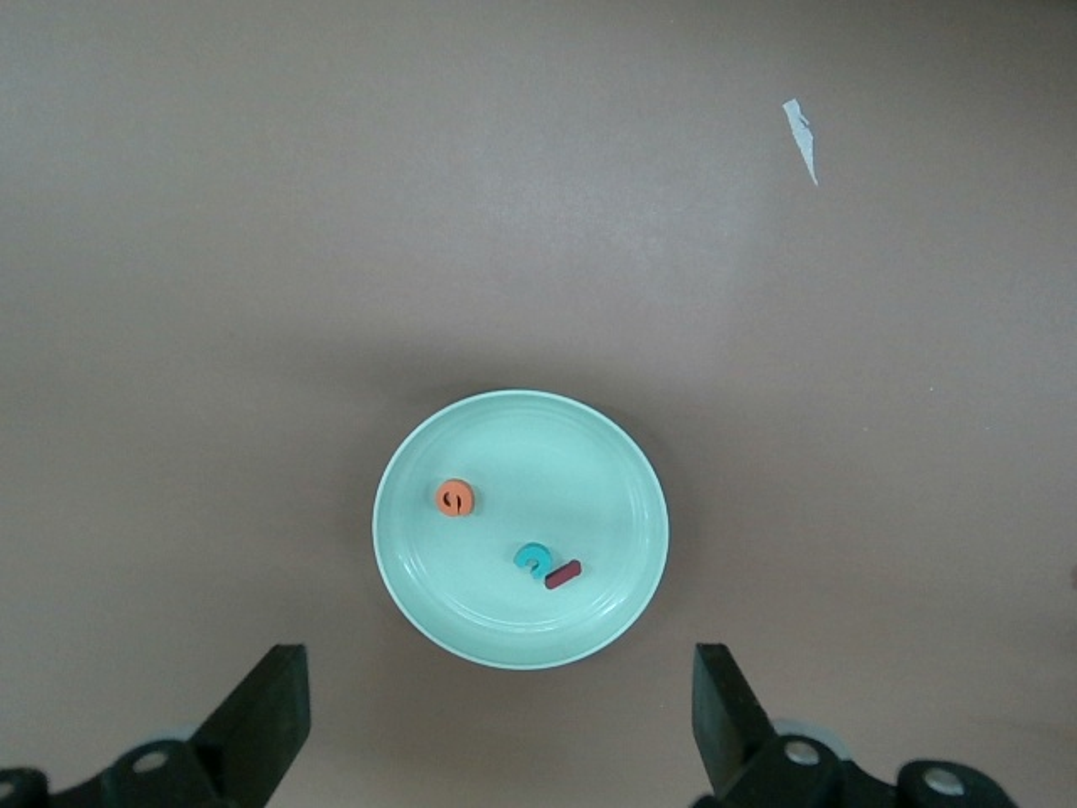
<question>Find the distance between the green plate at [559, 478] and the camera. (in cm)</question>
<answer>I'd say 44.7 cm.</answer>
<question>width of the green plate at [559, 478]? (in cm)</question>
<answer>The green plate at [559, 478]: about 19.6 cm.</answer>
